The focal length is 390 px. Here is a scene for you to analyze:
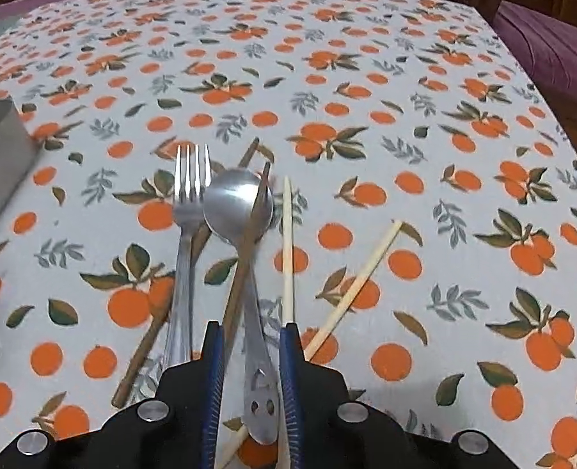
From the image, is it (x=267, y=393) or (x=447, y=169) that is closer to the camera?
(x=267, y=393)

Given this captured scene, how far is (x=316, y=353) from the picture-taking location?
7.61 inches

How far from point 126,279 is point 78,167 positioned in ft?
0.405

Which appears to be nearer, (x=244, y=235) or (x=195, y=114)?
(x=244, y=235)

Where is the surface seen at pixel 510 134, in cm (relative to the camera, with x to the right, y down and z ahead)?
(20.6, -9.1, 31.5)

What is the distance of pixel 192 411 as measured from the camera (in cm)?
7.8

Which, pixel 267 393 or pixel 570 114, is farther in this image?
pixel 570 114

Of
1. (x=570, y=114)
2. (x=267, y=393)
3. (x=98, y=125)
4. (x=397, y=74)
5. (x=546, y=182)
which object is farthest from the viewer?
(x=570, y=114)

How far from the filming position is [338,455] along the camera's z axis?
70 mm

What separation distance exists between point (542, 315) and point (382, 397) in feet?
0.391

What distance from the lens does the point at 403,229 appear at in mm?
244

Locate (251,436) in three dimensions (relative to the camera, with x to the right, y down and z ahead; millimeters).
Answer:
(-15, 93, 166)

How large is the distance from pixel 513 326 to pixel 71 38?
0.606 metres

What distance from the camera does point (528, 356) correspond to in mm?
189

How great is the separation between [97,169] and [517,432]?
329mm

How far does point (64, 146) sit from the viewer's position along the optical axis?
0.294 m

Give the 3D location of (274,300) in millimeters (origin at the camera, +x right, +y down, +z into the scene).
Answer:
(-8, 36, 211)

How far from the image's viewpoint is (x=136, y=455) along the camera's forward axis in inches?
2.40

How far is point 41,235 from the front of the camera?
0.769ft

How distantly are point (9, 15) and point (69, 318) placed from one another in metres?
1.393

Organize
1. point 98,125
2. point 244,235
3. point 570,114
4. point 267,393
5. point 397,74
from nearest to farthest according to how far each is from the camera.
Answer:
point 267,393, point 244,235, point 98,125, point 397,74, point 570,114

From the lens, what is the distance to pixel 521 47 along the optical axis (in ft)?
2.159

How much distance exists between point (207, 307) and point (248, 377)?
0.151 feet
